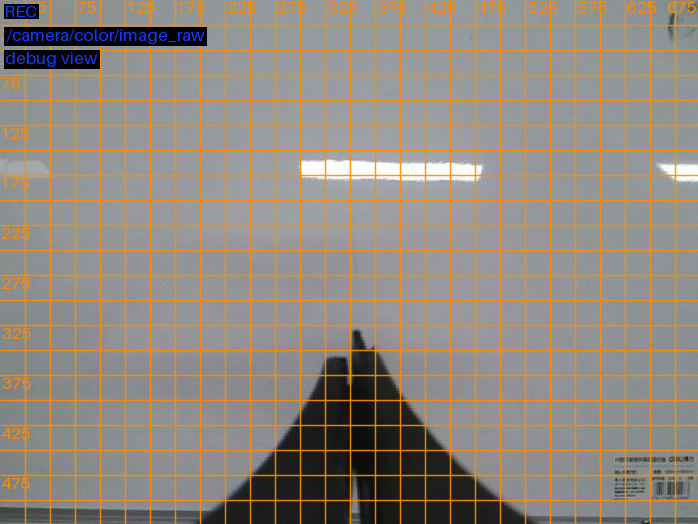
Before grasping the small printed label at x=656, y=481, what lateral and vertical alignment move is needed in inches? 7.3 to the right, then 7.0 down
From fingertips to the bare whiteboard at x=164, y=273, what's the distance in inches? 9.2
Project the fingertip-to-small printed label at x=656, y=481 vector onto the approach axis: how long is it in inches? 6.5
